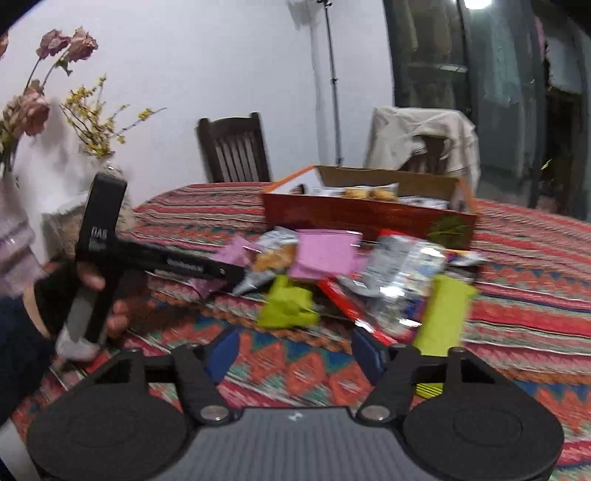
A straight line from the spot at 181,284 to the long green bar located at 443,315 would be 31.2 centimetres long.
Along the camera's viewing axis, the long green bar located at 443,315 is 21.9 centimetres out.
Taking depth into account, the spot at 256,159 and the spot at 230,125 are 23.3 centimetres apart.
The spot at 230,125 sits 99.8 centimetres from the camera.
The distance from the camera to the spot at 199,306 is 30.3 centimetres.
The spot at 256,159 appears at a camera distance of 120.2 centimetres.
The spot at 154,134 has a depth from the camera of 71.1 centimetres.
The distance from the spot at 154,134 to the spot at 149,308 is 67.8 centimetres.
